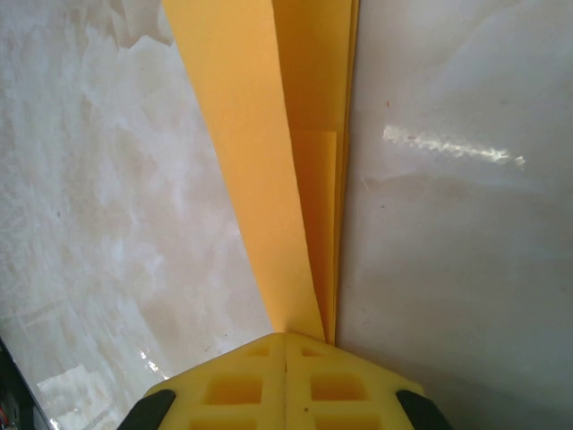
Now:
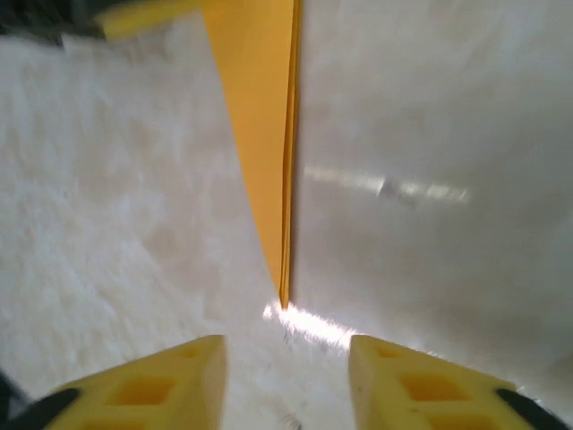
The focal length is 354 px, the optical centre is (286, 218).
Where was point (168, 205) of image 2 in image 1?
[168, 271]
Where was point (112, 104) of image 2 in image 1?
[98, 106]
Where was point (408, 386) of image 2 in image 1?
on the gripper
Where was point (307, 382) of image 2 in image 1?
out of view
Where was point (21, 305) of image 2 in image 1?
[32, 321]
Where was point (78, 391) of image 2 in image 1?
on the gripper
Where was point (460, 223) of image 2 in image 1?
out of view
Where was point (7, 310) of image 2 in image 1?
[22, 320]
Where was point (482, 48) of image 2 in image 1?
out of view
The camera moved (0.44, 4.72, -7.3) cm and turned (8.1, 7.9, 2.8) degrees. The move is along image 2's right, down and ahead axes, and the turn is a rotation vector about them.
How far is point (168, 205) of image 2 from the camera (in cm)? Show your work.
In image 1: (168, 271)
Lens distortion: small
Corrected for the turn = (168, 271) rotated by (-8.1, -7.9, -2.8) degrees = (110, 336)
Shift in y = 336 - 205 = 131 px
Pixels from centre = 336 - 218 = 118 px
Depth = (focal length * move down - pixels from centre * move ahead) / shift = (354 * 4.72 - 118 * (-7.3)) / 131 = (1670.88 - (-861.4)) / 131 = 2532.28 / 131 = 19.3 cm
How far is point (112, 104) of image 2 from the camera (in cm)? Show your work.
In image 1: (98, 106)
Lens distortion: small
Corrected for the turn = (98, 106) rotated by (-8.1, -7.9, -2.8) degrees = (33, 163)
Shift in x = 33 - 112 = -79 px
Pixels from centre = 33 - 286 = -253 px
Depth = (focal length * move right - pixels from centre * move ahead) / shift = (354 * 0.44 - (-253) * (-7.3)) / (-79) = (155.76 - 1846.9) / (-79) = -1691.14 / (-79) = 21.4 cm
